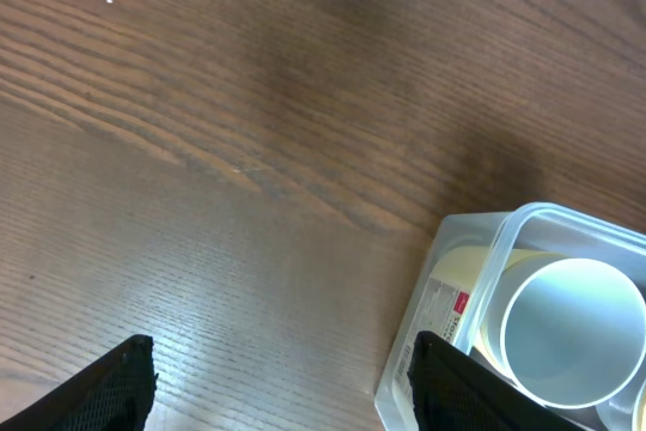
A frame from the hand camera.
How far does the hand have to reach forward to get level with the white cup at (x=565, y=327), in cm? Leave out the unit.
10.7
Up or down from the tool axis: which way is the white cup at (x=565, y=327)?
down
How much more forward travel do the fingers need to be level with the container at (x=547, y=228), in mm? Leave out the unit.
118
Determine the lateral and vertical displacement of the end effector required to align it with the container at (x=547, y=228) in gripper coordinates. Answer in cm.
right 15.1 and down 2.7
